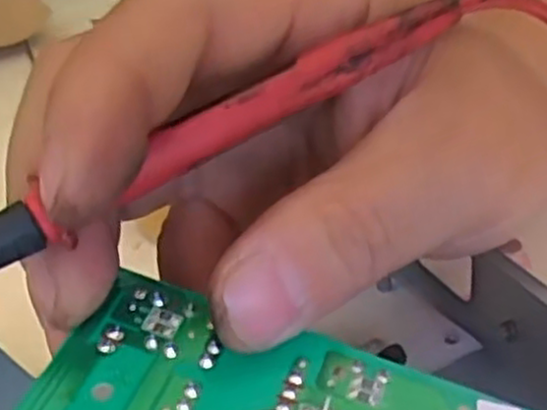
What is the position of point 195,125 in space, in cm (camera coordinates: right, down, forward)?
(-1.3, -1.4, 13.1)

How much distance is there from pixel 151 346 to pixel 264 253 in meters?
0.026

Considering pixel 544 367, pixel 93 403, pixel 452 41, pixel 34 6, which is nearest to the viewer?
pixel 93 403

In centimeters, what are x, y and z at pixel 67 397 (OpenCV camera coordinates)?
(-3.3, 3.1, 12.4)

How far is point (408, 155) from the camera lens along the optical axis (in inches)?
5.51

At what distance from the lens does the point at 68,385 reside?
0.126 metres

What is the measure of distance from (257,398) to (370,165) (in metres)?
0.046

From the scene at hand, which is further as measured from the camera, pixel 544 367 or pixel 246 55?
pixel 544 367

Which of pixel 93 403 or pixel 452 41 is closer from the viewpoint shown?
pixel 93 403

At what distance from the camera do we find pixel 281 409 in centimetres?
12.7

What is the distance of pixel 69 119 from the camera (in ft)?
0.369

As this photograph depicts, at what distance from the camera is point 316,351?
0.136m

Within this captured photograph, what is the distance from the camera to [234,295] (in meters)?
0.127

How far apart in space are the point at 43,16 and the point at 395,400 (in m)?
0.460

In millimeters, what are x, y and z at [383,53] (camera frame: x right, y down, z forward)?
(20, -28, 141)

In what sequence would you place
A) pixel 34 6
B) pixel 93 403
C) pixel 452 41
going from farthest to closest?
pixel 34 6
pixel 452 41
pixel 93 403

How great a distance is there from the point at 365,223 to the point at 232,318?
2.9cm

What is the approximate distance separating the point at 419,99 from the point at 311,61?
0.078 feet

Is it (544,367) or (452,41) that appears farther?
(544,367)

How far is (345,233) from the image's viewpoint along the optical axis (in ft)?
0.433

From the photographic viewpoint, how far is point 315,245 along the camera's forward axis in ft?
0.429

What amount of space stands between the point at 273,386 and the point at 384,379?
20 mm

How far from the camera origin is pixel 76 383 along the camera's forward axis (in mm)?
127
